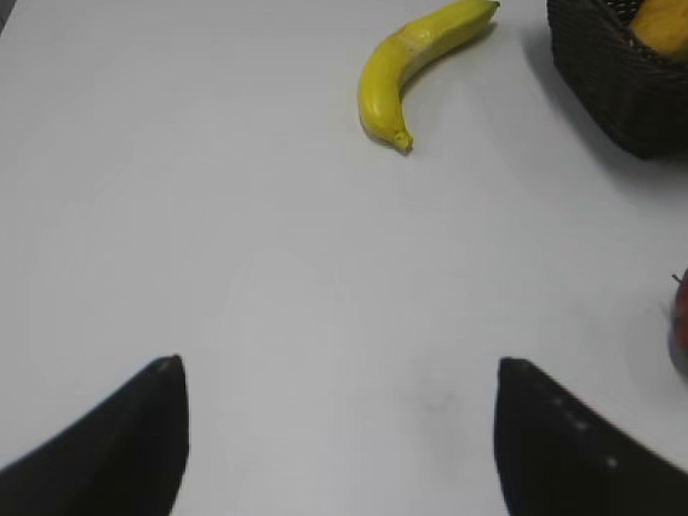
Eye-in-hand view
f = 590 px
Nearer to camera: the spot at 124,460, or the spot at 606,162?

the spot at 124,460

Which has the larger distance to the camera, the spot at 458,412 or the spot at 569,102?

the spot at 569,102

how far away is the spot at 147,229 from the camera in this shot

435 millimetres

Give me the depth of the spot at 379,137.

466 millimetres

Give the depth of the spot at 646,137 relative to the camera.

411 millimetres

